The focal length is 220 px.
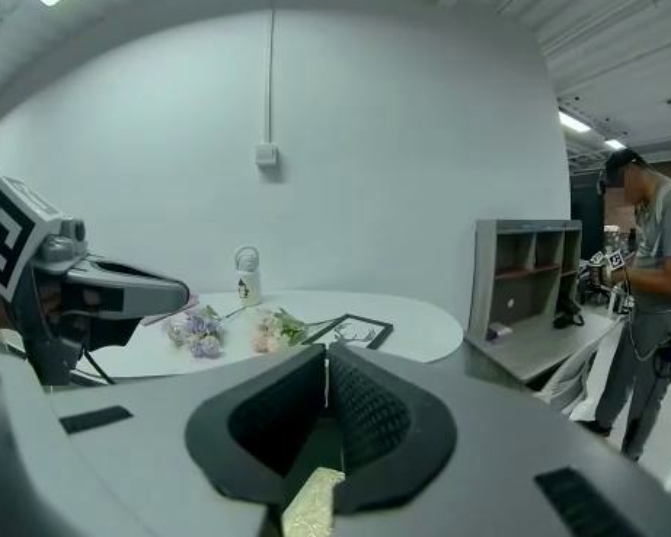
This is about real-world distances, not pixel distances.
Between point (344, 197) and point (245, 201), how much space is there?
40.9cm

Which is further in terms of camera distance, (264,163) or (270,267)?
(270,267)

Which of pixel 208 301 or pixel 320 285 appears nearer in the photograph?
pixel 208 301

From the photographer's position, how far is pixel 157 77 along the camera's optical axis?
636 millimetres

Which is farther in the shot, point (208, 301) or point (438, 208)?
point (438, 208)

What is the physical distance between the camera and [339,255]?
2.995 ft

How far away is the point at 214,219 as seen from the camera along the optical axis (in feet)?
2.712

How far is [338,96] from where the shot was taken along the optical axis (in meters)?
0.766

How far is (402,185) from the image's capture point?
878 millimetres

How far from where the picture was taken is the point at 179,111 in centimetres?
70.0

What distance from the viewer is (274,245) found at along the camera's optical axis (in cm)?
87.7

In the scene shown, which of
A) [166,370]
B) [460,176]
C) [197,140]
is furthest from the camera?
[460,176]

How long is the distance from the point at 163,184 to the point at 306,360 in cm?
107.8

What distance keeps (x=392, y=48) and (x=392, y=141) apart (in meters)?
0.510

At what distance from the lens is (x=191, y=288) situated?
875mm

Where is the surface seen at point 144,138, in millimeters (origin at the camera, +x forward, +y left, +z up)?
(705, 886, 570)

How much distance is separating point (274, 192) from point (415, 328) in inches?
27.84

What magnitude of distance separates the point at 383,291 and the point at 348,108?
817 millimetres

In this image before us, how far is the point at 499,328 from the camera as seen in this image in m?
1.029

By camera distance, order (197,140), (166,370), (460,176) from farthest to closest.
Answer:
(460,176) → (197,140) → (166,370)

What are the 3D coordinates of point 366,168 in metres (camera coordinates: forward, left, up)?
(0.847, -0.129, 0.416)

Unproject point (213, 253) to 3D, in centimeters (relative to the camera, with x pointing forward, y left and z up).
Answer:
(85.6, 51.8, 5.3)

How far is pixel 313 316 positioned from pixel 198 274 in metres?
0.577
